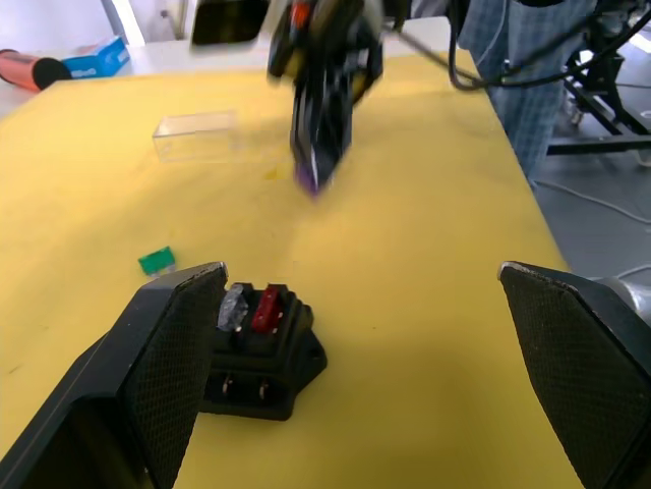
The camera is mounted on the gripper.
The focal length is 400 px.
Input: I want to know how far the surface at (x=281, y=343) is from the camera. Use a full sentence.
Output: Looking through the camera, the surface at (x=281, y=343) is about 5.8 inches away.
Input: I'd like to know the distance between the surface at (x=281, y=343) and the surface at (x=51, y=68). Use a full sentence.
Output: The distance from the surface at (x=281, y=343) to the surface at (x=51, y=68) is 22.3 inches.
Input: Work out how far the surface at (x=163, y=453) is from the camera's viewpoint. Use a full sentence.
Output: Seen from the camera, the surface at (x=163, y=453) lies at a depth of 2.6 inches.
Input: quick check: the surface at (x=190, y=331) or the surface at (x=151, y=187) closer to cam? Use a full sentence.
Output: Of the surface at (x=190, y=331) and the surface at (x=151, y=187), nearest the camera position is the surface at (x=190, y=331).
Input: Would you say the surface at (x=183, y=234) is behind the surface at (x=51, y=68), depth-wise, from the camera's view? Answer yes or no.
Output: No
